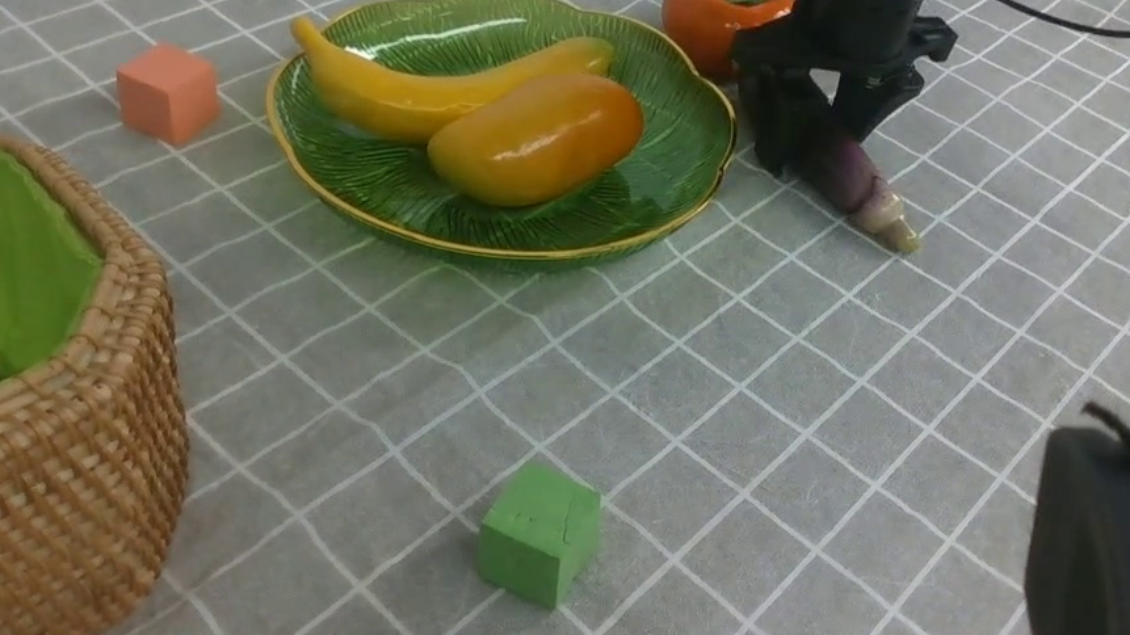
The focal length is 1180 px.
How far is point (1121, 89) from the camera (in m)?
0.914
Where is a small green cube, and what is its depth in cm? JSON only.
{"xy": [538, 538], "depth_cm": 45.6}
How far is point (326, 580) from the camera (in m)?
0.471
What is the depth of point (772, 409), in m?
0.588
